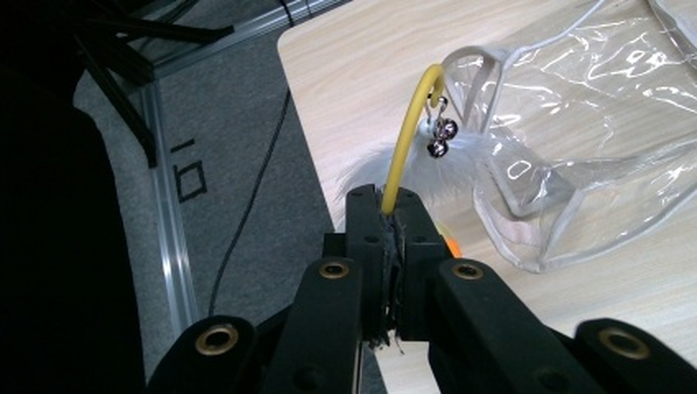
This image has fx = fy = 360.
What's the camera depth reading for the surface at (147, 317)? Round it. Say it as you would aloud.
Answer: one hundred sixteen centimetres
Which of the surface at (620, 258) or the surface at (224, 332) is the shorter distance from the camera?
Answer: the surface at (224, 332)
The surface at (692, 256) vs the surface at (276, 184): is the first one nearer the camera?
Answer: yes
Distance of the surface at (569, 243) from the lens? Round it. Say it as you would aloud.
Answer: thirty-eight centimetres
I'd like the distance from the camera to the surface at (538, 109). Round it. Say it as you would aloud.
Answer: forty-one centimetres
